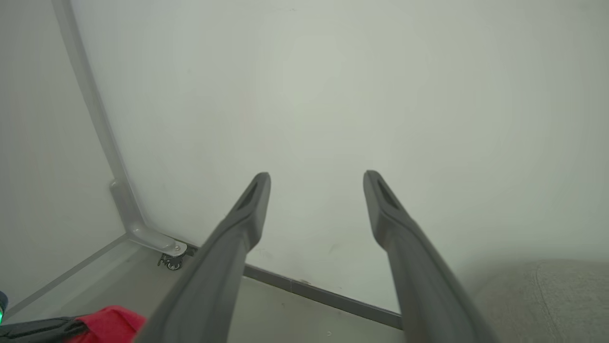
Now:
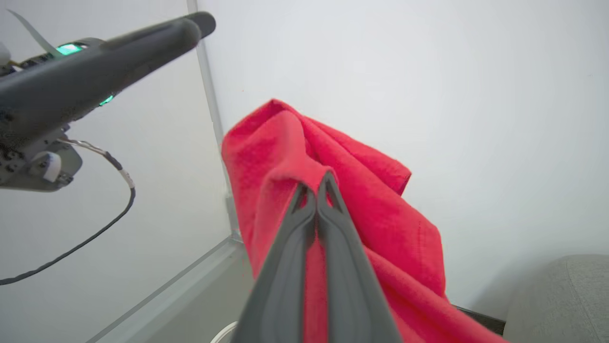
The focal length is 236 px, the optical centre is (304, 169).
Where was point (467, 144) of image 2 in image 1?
[398, 89]
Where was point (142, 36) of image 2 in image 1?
moved
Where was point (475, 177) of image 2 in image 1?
[407, 137]
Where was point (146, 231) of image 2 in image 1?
out of view
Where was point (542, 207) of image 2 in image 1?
[486, 177]
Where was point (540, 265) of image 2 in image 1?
[476, 248]
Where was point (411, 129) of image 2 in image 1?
[326, 67]
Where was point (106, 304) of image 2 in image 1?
out of view
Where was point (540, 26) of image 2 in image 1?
out of view
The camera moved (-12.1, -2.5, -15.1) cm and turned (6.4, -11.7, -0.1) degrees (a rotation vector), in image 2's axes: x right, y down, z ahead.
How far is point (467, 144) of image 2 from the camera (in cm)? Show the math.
Match in image 1: (398, 89)
Lens distortion: small
Corrected for the turn = (398, 89) rotated by (-6.4, 11.7, 0.1) degrees = (455, 111)
Shift in y = 111 - 144 = -33 px
Pixels from centre = 111 - 169 = -58 px
Depth = (focal length * move down - pixels from centre * move ahead) / shift = (236 * (-2.5) - (-58) * (-15.1)) / (-33) = (-590 - 875.8) / (-33) = -1465.8 / (-33) = 44.4 cm
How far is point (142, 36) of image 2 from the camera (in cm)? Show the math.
Match in image 1: it moved, so can't triangulate
Estimated depth ~ 8.0 cm
